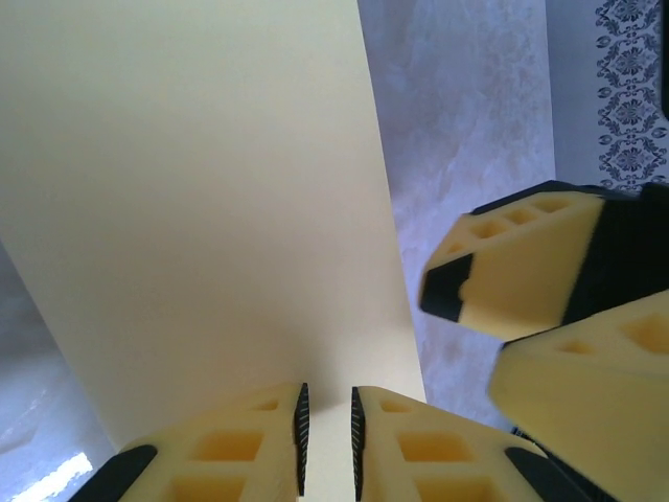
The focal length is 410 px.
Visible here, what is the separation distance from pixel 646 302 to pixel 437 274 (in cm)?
5.0

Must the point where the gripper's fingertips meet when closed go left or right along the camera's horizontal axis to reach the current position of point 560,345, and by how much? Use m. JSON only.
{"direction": "right", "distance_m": 0.046}

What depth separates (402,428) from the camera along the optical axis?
7.1cm

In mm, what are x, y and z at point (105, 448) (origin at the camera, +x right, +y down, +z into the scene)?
(-65, 57, 119)

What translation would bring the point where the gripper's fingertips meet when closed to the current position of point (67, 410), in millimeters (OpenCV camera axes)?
(-72, 8, 17)

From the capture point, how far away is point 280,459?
64mm

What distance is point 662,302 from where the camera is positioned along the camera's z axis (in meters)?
0.084

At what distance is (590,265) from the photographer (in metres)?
0.131

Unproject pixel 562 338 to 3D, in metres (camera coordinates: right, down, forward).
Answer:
(0.048, 0.017, 0.083)

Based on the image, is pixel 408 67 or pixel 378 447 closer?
pixel 378 447

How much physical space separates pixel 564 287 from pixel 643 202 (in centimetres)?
3.5

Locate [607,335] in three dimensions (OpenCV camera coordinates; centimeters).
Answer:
(5.5, 1.6, 8.0)

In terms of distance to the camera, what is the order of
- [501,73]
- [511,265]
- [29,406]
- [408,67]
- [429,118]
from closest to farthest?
[29,406] < [511,265] < [408,67] < [429,118] < [501,73]

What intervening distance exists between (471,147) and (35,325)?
0.295m

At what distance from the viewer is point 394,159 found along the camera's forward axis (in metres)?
0.231

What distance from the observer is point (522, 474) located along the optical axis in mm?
57

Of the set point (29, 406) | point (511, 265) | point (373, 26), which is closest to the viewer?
point (29, 406)

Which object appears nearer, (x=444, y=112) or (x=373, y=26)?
(x=373, y=26)

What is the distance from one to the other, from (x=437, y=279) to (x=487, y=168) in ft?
0.820

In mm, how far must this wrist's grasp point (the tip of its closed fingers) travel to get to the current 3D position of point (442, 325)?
205

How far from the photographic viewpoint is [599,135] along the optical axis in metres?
0.539

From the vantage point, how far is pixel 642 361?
73mm

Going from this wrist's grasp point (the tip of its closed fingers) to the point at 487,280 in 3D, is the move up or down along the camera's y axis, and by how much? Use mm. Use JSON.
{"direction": "up", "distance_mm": 26}

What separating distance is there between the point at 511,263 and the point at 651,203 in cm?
4.8

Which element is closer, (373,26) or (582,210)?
(582,210)

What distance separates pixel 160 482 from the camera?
5.6 cm

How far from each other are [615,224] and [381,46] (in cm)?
14.9
